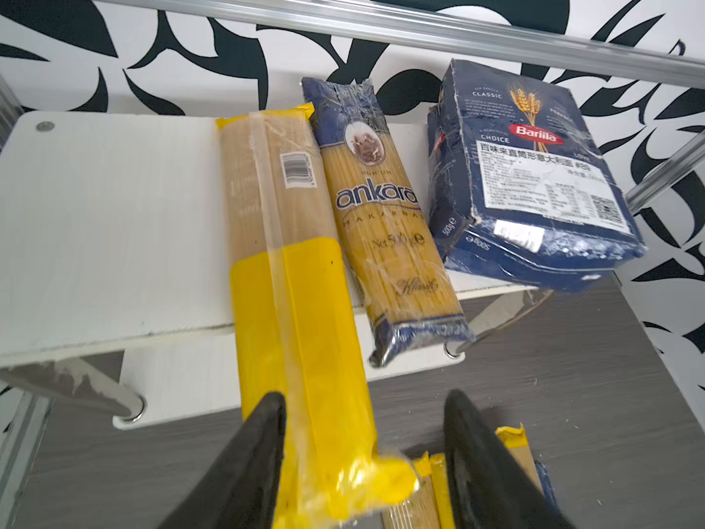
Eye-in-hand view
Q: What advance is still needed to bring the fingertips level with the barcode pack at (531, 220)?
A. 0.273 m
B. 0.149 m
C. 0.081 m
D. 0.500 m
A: B
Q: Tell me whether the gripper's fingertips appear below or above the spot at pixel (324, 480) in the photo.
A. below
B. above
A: B
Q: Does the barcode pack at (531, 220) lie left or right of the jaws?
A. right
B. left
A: A
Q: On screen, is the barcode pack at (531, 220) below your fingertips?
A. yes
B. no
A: B
